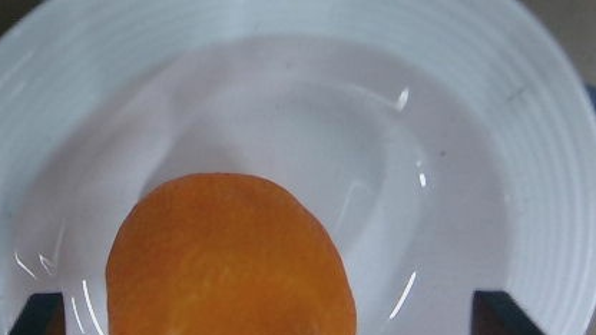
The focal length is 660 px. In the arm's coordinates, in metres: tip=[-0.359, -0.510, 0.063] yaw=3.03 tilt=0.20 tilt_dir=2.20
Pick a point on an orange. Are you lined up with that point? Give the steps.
Orange: pixel (232, 308)
Going straight down, the gripper lands at: (259, 303)
Offset right in the picture ≈ -0.007 m
Offset up in the picture ≈ -0.001 m
Picture right, in the arm's axes = (cos(yaw), sin(yaw)) = (cos(3.03), sin(3.03)) = (-0.994, 0.111)
Picture up, in the arm's axes = (-sin(yaw), cos(yaw)) = (-0.111, -0.994)
Move = offset right × picture right + offset up × picture up = -0.007 × (-0.994, 0.111) + (-0.001) × (-0.111, -0.994) = (0.007, 0.000) m
Goal = tip + move = (-0.359, -0.510) + (0.007, 0.000) = (-0.352, -0.510) m
Distance to move = √(0.007² + 0.000²) = 0.007 m
Lined up (within 0.02 m)? 0.007 < 0.02, so yes
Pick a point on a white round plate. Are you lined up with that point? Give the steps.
White round plate: pixel (341, 62)
Going straight down, the gripper lands at: (259, 303)
Offset right in the picture ≈ 0.034 m
Offset up in the picture ≈ 0.049 m
Picture right, in the arm's axes = (cos(yaw), sin(yaw)) = (cos(3.03), sin(3.03)) = (-0.994, 0.111)
Picture up, in the arm's axes = (-sin(yaw), cos(yaw)) = (-0.111, -0.994)
Move = offset right × picture right + offset up × picture up = 0.034 × (-0.994, 0.111) + 0.049 × (-0.111, -0.994) = (-0.039, -0.045) m
Goal = tip + move = (-0.359, -0.510) + (-0.039, -0.045) = (-0.398, -0.555) m
Distance to move = √((-0.039)² + (-0.045)²) = 0.060 m
Lined up (within 0.02 m)? 0.060 ≥ 0.02, so no
